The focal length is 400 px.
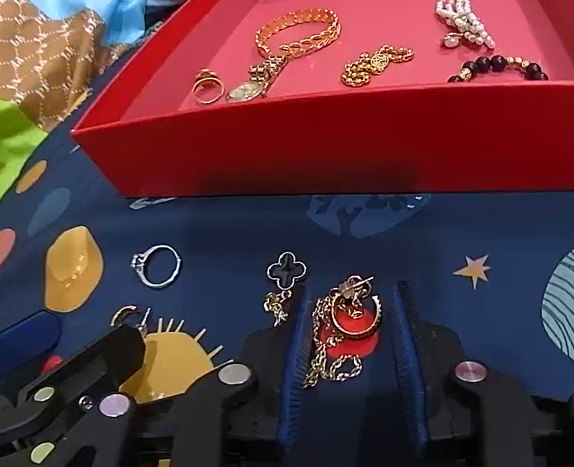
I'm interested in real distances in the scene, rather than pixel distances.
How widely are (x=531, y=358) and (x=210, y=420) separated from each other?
91mm

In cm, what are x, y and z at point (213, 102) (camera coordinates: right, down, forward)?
(-4.5, -7.6, 22.6)

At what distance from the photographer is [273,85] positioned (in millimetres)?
218

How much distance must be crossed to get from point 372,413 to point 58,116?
0.379 m

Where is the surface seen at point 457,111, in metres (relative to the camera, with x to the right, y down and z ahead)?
(0.049, -0.035, 0.105)

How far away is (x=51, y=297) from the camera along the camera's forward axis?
18.3cm

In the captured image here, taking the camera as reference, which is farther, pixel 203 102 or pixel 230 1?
pixel 230 1

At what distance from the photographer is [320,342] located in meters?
0.126

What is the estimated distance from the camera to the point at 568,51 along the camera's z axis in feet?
0.514

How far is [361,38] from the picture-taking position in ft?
0.724

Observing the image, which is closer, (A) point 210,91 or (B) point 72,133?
(B) point 72,133

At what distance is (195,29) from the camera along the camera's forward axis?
0.242m

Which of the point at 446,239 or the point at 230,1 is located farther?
the point at 230,1

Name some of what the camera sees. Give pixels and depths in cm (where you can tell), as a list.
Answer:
- pearl strand (462,19)
- open red box (376,160): 13.2 cm
- gold link bracelet (300,29)
- dark bead bracelet (501,67)
- small gold ring (208,84)

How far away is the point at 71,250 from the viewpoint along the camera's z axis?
0.632 feet

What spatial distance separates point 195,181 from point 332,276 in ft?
0.244

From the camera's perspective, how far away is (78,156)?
25.7 centimetres

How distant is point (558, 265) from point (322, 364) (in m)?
0.084
